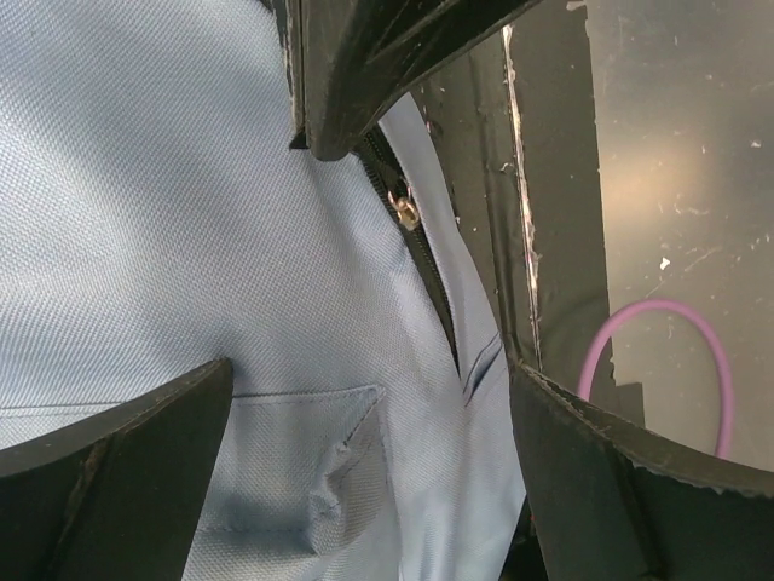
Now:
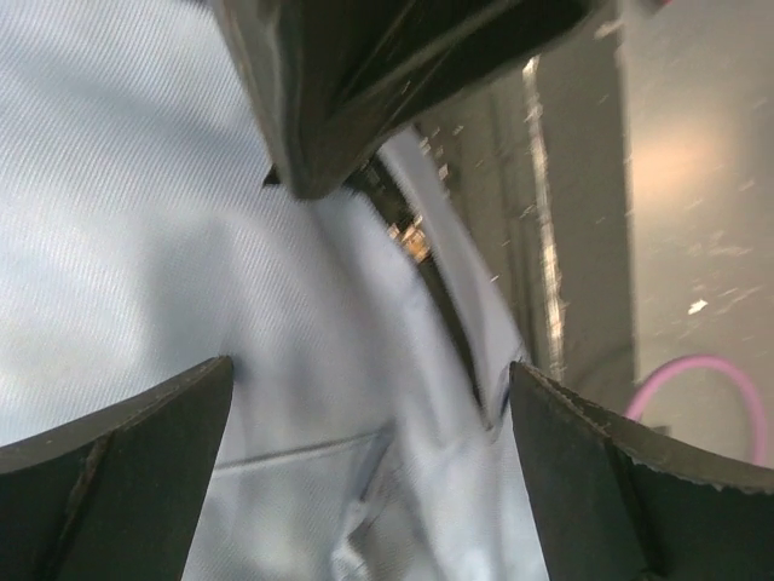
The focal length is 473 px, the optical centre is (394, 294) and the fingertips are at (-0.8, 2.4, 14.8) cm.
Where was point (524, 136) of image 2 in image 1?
[501, 97]
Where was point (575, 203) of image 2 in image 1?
[546, 162]
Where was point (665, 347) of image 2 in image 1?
[634, 297]
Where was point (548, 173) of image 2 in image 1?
[521, 133]
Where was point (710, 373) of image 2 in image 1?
[674, 317]
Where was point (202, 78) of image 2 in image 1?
out of view
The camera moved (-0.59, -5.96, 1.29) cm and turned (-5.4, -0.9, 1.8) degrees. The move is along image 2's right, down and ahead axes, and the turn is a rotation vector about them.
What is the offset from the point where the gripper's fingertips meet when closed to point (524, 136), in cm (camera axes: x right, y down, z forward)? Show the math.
In image 1: (501, 97)
Lens distortion: small
Corrected for the turn = (501, 97) rotated by (5.4, 0.9, -1.8) degrees = (507, 38)
Disparity in y = 38 − 136 = -98 px
Pixels from centre = 38 − 294 = -256 px
Depth = (focal length × move down − pixels from centre × move ahead) / disparity = (473 × (-5.96) − (-256) × 1.29) / (-98) = (-2819.08 − (-330.24)) / (-98) = -2488.84 / (-98) = 25.4 cm
Right of the camera = (x − centre x) × depth / focal length = (524 − 394) × 25.4 / 473 = 7.0 cm
Down from the camera = (y − centre y) × depth / focal length = (136 − 294) × 25.4 / 473 = -8.5 cm
Offset = (right, down, depth) − fingertips = (7.0, -8.5, 25.4) − (-0.8, 2.4, 14.8) = (7.8, -10.9, 10.6) cm
Is that point where the fingertips would close? no
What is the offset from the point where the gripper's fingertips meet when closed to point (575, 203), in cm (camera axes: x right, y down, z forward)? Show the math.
In image 1: (546, 162)
Lens distortion: small
Corrected for the turn = (546, 162) rotated by (5.4, 0.9, -1.8) degrees = (554, 107)
Disparity in y = 107 − 203 = -96 px
Pixels from centre = 107 − 294 = -187 px
Depth = (focal length × move down − pixels from centre × move ahead) / disparity = (473 × (-5.96) − (-187) × 1.29) / (-96) = (-2819.08 − (-241.23)) / (-96) = -2577.85 / (-96) = 26.9 cm
Right of the camera = (x − centre x) × depth / focal length = (575 − 394) × 26.9 / 473 = 10.3 cm
Down from the camera = (y − centre y) × depth / focal length = (203 − 294) × 26.9 / 473 = -5.2 cm
Offset = (right, down, depth) − fingertips = (10.3, -5.2, 26.9) − (-0.8, 2.4, 14.8) = (11.1, -7.6, 12.1) cm
Is that point where the fingertips would close? no
